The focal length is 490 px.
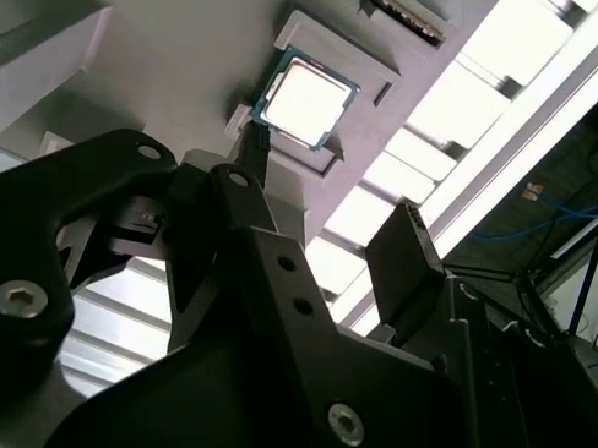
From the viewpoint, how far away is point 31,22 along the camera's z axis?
163 mm

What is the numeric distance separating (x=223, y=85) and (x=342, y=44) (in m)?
0.06

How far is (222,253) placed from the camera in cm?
9.5

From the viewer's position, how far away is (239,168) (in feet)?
0.39

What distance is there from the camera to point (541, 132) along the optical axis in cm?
24.9

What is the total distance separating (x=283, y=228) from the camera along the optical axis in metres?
0.24

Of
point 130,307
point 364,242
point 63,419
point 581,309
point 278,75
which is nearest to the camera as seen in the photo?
point 63,419

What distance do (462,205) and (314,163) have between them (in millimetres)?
94

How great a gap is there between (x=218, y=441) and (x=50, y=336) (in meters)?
0.03

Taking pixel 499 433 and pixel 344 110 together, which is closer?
pixel 499 433

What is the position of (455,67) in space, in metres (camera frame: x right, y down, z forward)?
(0.074, -0.074, 0.230)

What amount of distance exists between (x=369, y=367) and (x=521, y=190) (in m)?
1.30

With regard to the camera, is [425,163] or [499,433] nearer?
[499,433]

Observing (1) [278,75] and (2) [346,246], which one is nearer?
(1) [278,75]

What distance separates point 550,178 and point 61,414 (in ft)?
4.45

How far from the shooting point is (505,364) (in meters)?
0.10

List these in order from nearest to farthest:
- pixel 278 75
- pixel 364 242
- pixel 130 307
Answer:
pixel 278 75 < pixel 364 242 < pixel 130 307

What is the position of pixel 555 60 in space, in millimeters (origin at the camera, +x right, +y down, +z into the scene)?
(122, -78, 229)

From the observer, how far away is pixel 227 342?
0.08 m

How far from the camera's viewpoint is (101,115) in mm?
232

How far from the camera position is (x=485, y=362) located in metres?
0.09

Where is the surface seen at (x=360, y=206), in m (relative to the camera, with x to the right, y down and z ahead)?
(0.035, -0.010, 0.274)

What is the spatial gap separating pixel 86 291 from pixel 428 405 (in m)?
0.28
